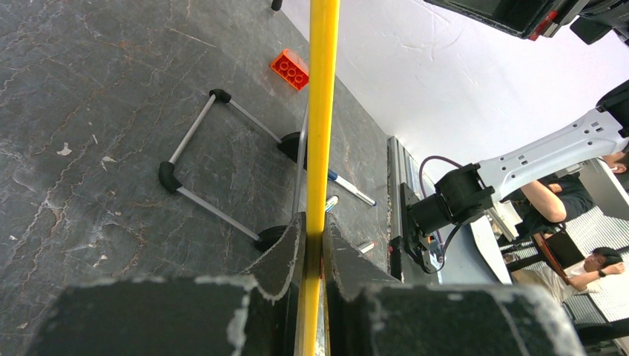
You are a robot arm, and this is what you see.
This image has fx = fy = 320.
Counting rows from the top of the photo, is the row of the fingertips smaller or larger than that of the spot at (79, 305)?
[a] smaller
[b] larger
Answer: [a] smaller
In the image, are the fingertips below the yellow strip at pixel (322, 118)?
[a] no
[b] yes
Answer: [b] yes
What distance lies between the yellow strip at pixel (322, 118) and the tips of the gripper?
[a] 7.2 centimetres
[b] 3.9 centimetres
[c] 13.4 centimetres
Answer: [a] 7.2 centimetres
